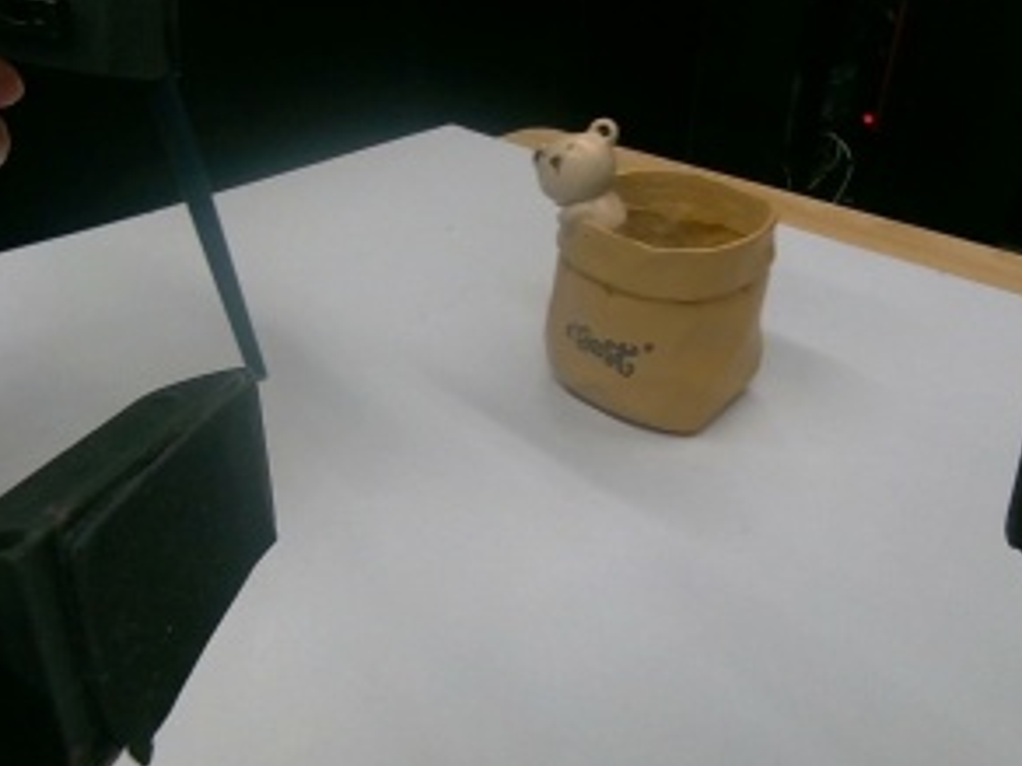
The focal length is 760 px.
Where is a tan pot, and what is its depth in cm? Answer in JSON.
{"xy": [659, 281], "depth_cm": 25.0}
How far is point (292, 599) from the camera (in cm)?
22.5
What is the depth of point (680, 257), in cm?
24.4
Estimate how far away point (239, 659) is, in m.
0.21
